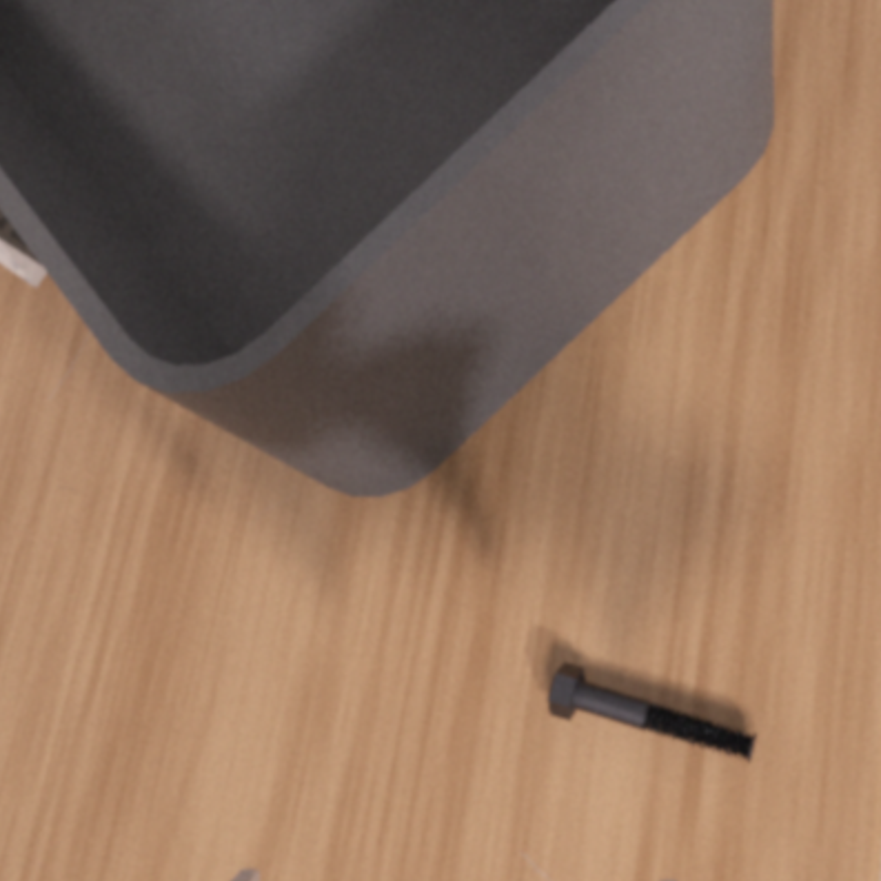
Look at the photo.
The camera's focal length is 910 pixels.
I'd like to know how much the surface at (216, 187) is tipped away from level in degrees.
0°
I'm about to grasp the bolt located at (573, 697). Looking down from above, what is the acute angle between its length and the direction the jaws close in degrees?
16°
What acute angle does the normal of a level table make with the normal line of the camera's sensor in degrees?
27°
